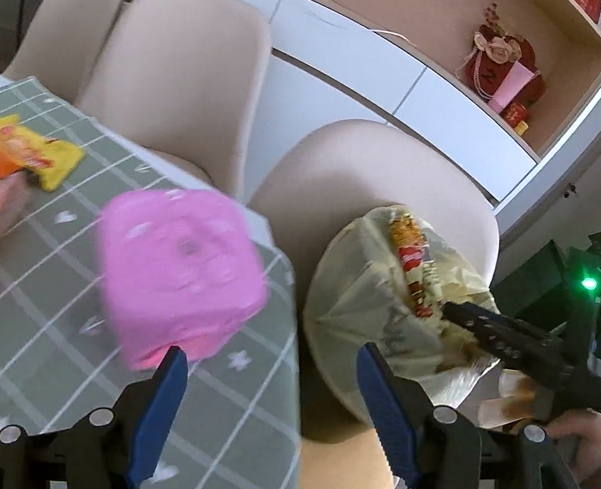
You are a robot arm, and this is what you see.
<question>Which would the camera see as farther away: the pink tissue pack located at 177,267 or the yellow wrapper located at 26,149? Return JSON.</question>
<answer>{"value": "yellow wrapper"}</answer>
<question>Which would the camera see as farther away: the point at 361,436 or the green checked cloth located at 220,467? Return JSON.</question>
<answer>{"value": "point at 361,436"}</answer>
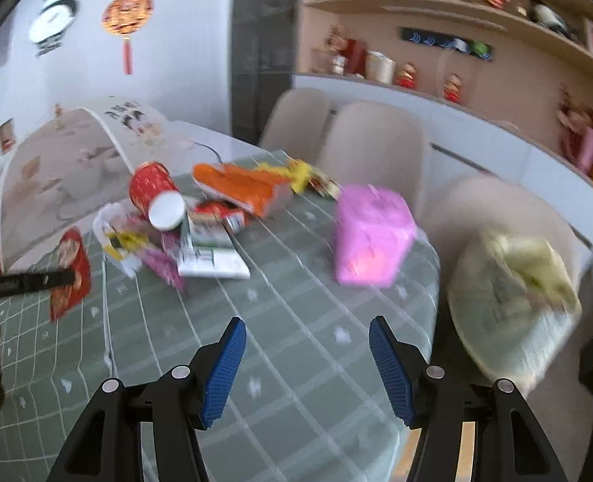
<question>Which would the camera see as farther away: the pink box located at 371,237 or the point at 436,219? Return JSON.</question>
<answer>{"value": "point at 436,219"}</answer>
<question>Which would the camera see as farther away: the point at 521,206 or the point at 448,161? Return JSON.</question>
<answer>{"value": "point at 448,161"}</answer>
